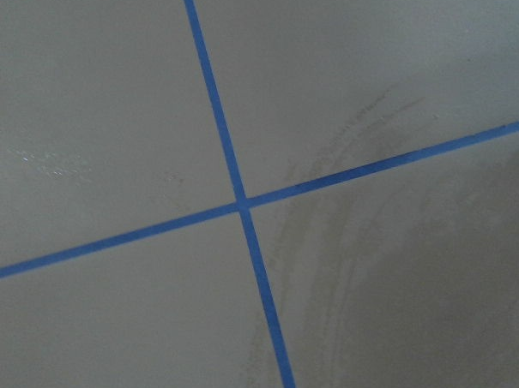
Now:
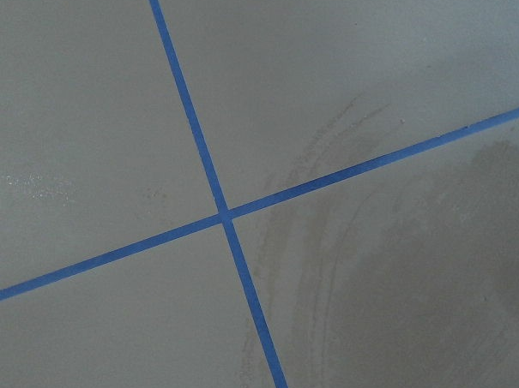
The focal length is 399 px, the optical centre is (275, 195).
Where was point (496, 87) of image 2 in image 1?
out of view
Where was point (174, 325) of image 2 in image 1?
[185, 313]
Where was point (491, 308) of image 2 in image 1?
[515, 319]
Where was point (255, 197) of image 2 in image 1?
[275, 186]
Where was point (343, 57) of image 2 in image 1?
[377, 44]
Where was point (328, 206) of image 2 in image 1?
[351, 201]
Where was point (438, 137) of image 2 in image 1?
[473, 135]
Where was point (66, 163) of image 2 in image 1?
[83, 139]
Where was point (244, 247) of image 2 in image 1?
[261, 237]
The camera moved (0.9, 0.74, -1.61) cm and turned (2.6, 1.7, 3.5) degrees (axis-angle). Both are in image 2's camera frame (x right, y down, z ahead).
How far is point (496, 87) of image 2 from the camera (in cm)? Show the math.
Same point in image 1: out of view, so can't triangulate
Depth: about 42.2 cm
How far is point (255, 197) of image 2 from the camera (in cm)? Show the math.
Same point in image 1: (275, 186)
Lens distortion: small
Corrected for the turn = (275, 186) rotated by (-2.6, -1.7, -3.5) degrees = (263, 204)
Shift in x = 263 - 255 = 8 px, too small to triangulate
Depth: about 40.4 cm
